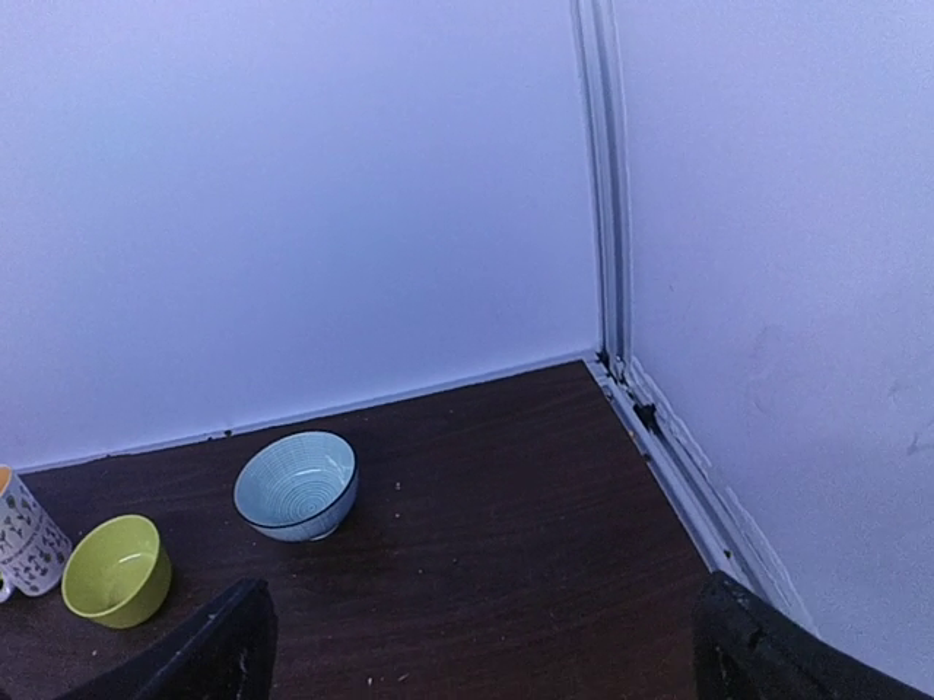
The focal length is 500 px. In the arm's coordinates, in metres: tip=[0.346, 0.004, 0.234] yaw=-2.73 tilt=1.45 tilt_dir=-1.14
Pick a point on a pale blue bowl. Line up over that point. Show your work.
Pale blue bowl: pixel (296, 489)
Where the gripper would land: below the image
Error right in the image ~ -0.203 m
Error up in the image ~ 0.242 m
Image right, in the arm's axes = (cos(yaw), sin(yaw)) = (cos(-2.73), sin(-2.73)) = (-0.916, -0.400)
Image up, in the arm's axes = (-sin(yaw), cos(yaw)) = (0.400, -0.916)
Move = error right * image right + error up * image up = -0.203 * (-0.916, -0.400) + 0.242 * (0.400, -0.916) = (0.283, -0.140) m
Goal = tip + move = (0.346, 0.004) + (0.283, -0.140) = (0.629, -0.136) m
Distance to move = sqrt(0.283**2 + (-0.140)**2) = 0.316 m
Lined up to begin with (within 0.02 m)? 0.316 >= 0.02, so no
